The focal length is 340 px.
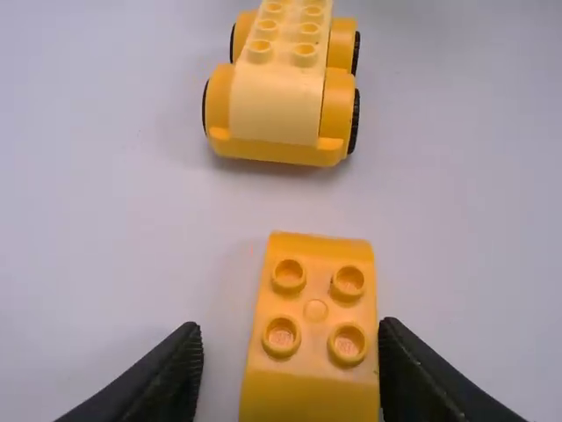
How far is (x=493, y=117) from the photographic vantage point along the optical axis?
0.560ft

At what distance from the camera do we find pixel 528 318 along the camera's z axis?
110mm

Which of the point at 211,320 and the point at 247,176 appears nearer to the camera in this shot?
the point at 211,320

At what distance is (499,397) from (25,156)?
195 mm

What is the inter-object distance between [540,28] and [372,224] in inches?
8.27

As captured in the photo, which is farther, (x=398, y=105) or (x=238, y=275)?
(x=398, y=105)

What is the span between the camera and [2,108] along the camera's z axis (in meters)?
0.162

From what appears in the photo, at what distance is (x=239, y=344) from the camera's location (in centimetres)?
10.2

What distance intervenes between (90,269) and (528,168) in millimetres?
181

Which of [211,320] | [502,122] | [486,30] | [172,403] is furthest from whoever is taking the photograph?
[486,30]

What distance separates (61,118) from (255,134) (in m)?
0.103

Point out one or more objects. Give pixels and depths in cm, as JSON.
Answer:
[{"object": "yellow toy-brick car", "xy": [277, 105], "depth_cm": 11.9}]

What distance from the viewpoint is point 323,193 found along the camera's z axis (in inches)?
5.42

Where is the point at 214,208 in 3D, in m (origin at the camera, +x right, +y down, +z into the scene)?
(-0.028, -0.002, 0.132)

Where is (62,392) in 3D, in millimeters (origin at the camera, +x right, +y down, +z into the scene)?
(-62, 49, 93)

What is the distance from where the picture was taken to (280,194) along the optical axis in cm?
13.7

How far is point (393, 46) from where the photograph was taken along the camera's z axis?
0.681ft

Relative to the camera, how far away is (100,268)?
0.115 metres
